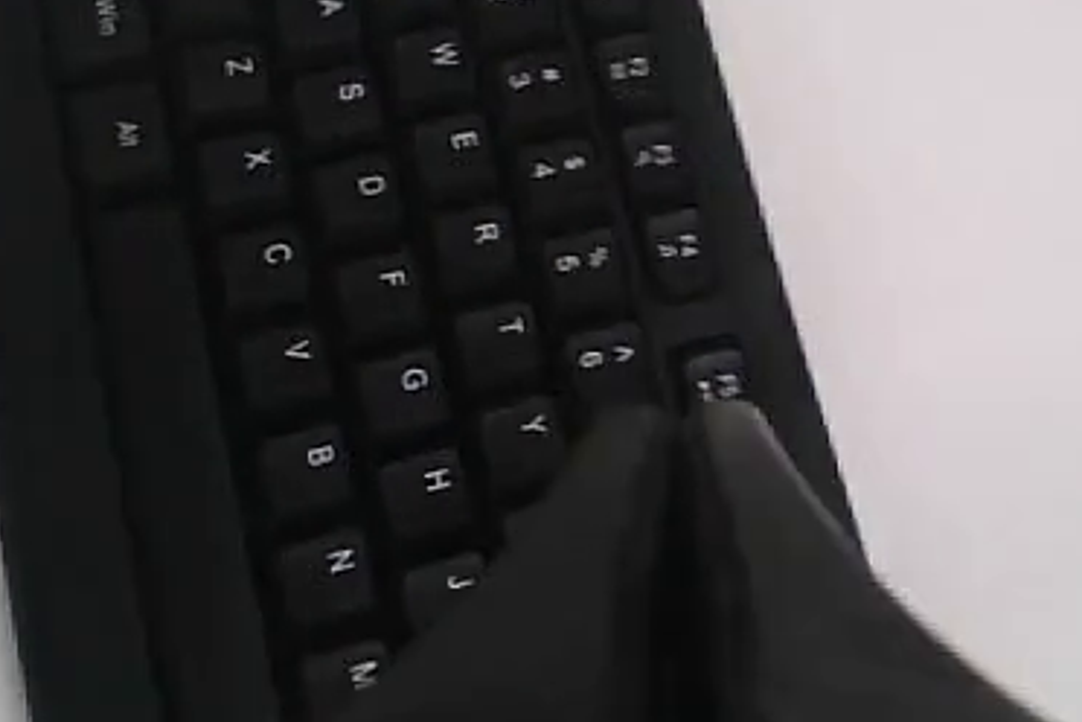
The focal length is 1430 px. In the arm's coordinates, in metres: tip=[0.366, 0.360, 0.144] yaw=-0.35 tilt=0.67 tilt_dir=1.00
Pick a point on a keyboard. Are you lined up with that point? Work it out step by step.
Keyboard: at (356, 187)
Where the gripper would land if lowered straight down: (496, 598)
Error right in the image ≈ -0.032 m
Error up in the image ≈ 0.072 m
Image right, in the arm's axes = (cos(yaw), sin(yaw)) = (cos(-0.35), sin(-0.35)) = (0.939, -0.343)
Image up, in the arm's axes = (-sin(yaw), cos(yaw)) = (0.343, 0.939)
Move = error right * image right + error up * image up = -0.032 * (0.939, -0.343) + 0.072 * (0.343, 0.939) = (-0.005, 0.079) m
Goal = tip + move = (0.366, 0.360) + (-0.005, 0.079) = (0.361, 0.439) m
Length of the move = sqrt((-0.005)^2 + 0.079^2) = 0.079 m
Lined up (within 0.02 m)? 0.079 >= 0.02, so no
